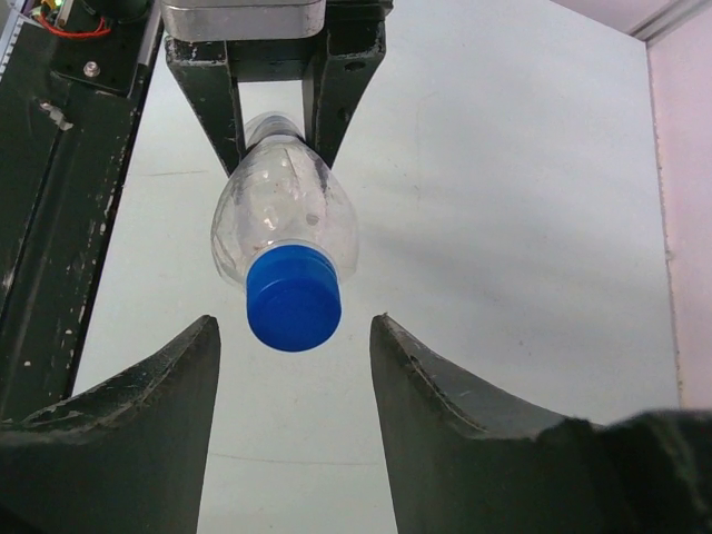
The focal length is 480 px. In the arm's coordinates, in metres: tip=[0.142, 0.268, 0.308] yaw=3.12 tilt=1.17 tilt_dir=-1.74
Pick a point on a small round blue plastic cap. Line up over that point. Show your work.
Small round blue plastic cap: pixel (293, 294)
Going straight down, the gripper lands at: (293, 325)
Gap right in the picture: about -0.003 m
Gap up in the picture: about 0.007 m
Picture right, in the arm's axes = (cos(yaw), sin(yaw)) = (cos(3.12), sin(3.12)) = (-1.000, 0.022)
Picture up, in the arm's axes = (-sin(yaw), cos(yaw)) = (-0.022, -1.000)
Move = gap right * picture right + gap up * picture up = -0.003 * (-1.000, 0.022) + 0.007 * (-0.022, -1.000) = (0.003, -0.007) m
New position = tip + move = (0.142, 0.268) + (0.003, -0.007) = (0.145, 0.261) m
Distance to move = sqrt(0.003^2 + (-0.007)^2) = 0.008 m
Lined up to begin with (within 0.02 m)? 0.008 < 0.02, so yes
